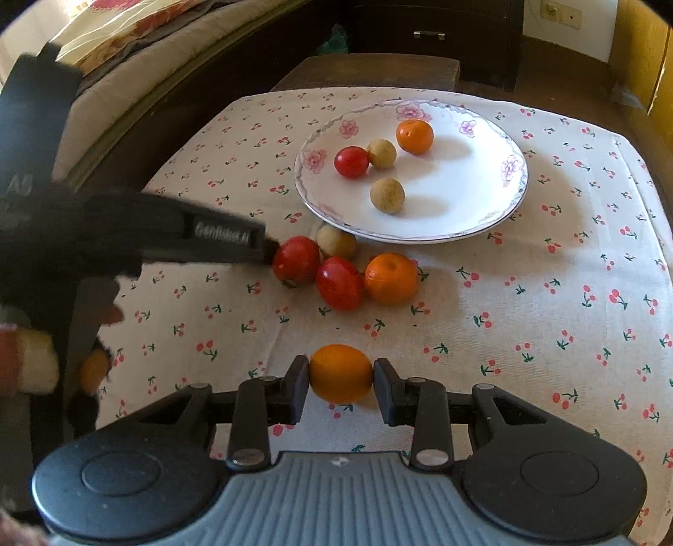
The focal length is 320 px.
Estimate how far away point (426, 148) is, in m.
0.24
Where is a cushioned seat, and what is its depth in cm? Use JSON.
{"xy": [125, 75], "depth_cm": 26.3}
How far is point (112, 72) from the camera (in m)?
0.25
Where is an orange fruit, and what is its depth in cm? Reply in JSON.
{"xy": [342, 373], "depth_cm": 13.1}
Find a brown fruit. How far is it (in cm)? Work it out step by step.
Pixel: (336, 241)
Edge pixels: (316, 235), (355, 253)
Span in pixels = sqrt((355 - 316)^2 + (253 - 235)^2) = 43 px
Physical span ≈ 2.9 cm
Distance from the camera = focal length * physical span / span in pixels = 320 * 2.9 / 43 = 21.6 cm
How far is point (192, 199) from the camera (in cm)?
28.6
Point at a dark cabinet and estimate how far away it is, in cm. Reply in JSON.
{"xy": [433, 38], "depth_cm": 64.2}
